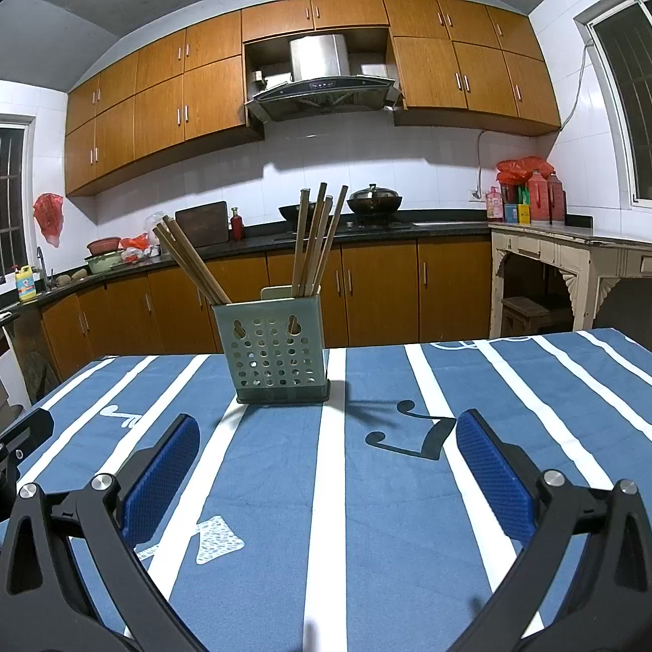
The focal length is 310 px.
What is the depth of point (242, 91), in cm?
140.2
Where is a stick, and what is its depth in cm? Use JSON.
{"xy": [335, 218], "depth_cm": 32.2}
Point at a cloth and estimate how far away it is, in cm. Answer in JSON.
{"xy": [299, 533], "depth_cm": 21.4}
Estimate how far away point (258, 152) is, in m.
1.88
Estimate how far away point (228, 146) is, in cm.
183.1
